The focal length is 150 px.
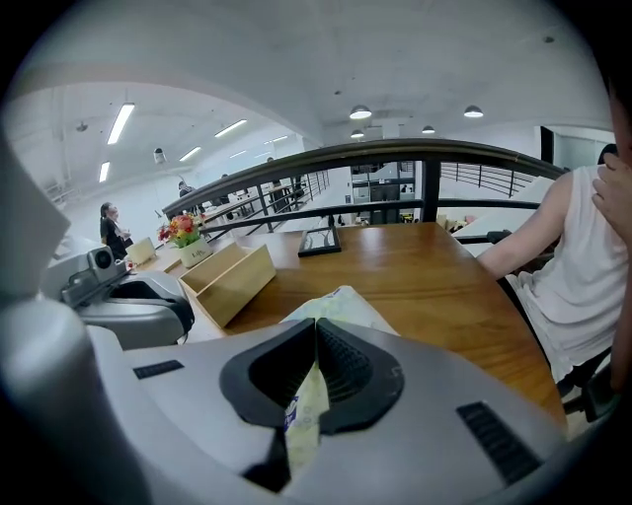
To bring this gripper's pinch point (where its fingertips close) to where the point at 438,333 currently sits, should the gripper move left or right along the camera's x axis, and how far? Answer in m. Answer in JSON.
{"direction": "right", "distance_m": 0.164}

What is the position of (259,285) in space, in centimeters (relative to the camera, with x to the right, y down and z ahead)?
(-11.5, 7.4, 28.3)

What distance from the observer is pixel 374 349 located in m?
0.061

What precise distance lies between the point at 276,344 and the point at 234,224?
0.784 m

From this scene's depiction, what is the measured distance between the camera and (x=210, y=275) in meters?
0.284

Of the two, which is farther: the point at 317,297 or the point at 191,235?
the point at 191,235

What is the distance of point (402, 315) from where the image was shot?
0.185 m

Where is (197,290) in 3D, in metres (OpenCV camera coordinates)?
(-0.246, 0.087, 0.257)

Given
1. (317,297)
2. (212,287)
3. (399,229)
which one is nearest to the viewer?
(212,287)

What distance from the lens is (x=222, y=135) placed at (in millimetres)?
3555

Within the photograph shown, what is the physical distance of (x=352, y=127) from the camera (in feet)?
14.442

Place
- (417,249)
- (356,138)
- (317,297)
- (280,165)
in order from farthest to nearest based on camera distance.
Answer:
1. (356,138)
2. (280,165)
3. (417,249)
4. (317,297)

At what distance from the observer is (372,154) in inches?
16.89

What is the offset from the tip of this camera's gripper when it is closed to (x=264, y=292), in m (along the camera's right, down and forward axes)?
(-0.097, 0.035, 0.176)

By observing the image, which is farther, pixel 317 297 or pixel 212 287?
pixel 317 297

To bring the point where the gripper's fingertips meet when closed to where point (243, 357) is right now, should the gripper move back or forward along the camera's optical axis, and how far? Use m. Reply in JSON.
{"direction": "back", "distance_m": 0.054}

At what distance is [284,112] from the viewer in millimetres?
2296

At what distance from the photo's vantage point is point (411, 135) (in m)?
4.363

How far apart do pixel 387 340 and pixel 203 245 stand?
63.0 centimetres

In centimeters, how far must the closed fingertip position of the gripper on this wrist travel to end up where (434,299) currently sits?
20.9

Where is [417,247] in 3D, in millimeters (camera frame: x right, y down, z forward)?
(242, -3, 320)

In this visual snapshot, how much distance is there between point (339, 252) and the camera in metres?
0.362

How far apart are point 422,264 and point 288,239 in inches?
15.39

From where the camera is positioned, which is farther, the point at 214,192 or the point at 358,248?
the point at 214,192

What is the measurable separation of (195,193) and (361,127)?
5932 mm

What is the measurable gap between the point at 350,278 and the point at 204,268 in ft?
0.988

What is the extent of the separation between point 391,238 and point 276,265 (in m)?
0.309
